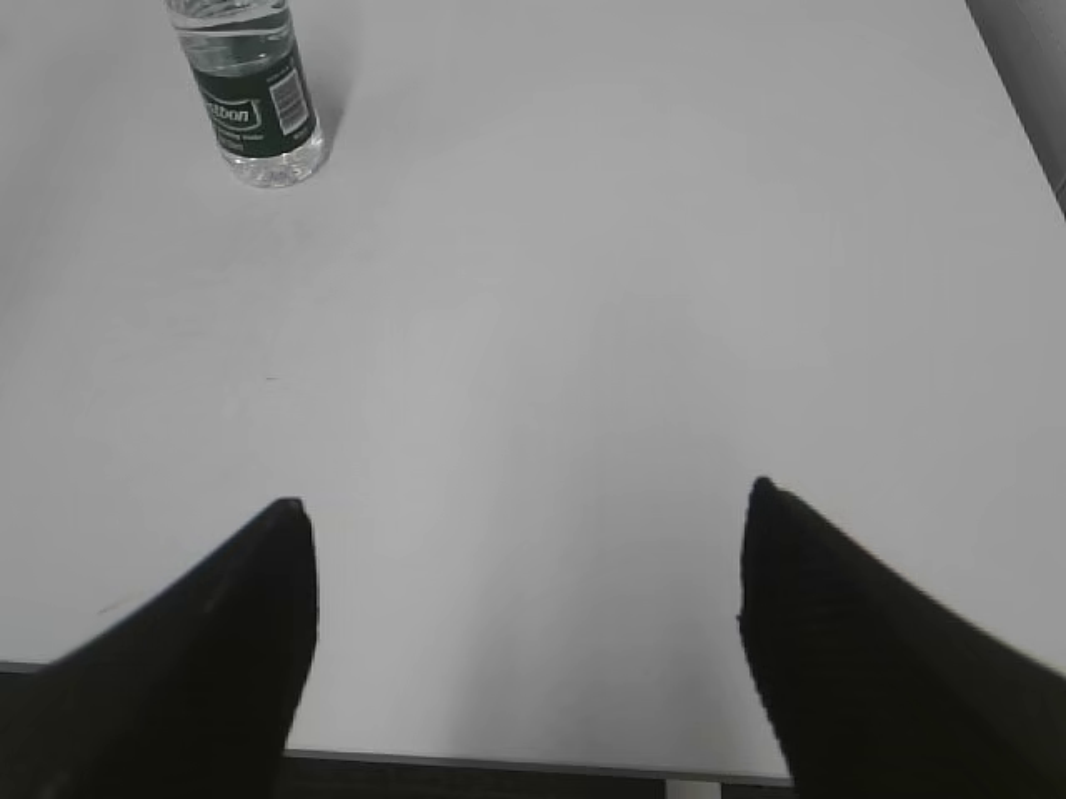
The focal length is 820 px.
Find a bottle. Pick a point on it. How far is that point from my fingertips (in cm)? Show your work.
Where the fingertips would meet: pixel (528, 540), depth ≈ 12.1 cm
Bottle: pixel (239, 42), depth ≈ 41.3 cm
Forward = object depth − fingertip depth = 41.3 − 12.1 = 29.2 cm
Right of the fingertips ≈ -14.8 cm
Down from the fingertips ≈ -19.0 cm
Total distance = √(forward² + right² + down²) = √(29.2² + (-14.8)² + (-19.0)²) = 37.9 cm
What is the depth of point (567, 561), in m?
0.346
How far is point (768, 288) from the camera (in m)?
0.432
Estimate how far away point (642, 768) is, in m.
0.300
